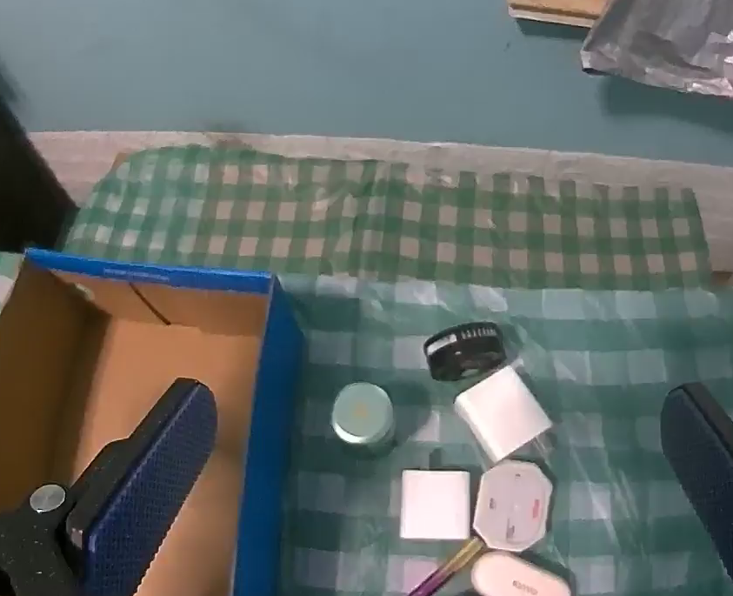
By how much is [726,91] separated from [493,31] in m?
0.35

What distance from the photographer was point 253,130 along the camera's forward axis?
0.95m

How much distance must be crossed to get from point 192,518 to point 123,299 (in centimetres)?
19.0

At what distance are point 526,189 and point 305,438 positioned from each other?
0.66 meters

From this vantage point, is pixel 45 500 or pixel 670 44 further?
pixel 670 44

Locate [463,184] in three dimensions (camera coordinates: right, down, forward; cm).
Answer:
(16.8, -19.6, 90.8)

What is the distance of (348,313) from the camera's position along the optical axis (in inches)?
18.21

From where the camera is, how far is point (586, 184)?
890mm

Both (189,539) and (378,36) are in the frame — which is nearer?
(189,539)

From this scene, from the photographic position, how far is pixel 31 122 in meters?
0.99

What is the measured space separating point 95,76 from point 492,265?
802 mm

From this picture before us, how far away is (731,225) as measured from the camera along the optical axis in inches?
37.96

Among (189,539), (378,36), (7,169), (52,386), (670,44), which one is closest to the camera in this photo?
(189,539)

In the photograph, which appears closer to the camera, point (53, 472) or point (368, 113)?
point (53, 472)

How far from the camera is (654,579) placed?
33.5 centimetres

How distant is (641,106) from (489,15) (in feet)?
0.99

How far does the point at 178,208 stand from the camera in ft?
3.15

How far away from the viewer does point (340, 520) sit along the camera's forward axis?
0.39 meters

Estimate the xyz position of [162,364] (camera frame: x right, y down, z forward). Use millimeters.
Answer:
(-183, 62, 452)

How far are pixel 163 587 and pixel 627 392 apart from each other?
0.41 metres

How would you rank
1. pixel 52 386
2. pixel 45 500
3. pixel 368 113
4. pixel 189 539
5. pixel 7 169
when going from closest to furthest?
pixel 45 500
pixel 189 539
pixel 52 386
pixel 368 113
pixel 7 169

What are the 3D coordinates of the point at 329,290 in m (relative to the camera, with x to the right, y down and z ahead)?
(-0.032, -0.007, 0.473)

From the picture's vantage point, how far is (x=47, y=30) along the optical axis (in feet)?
2.46
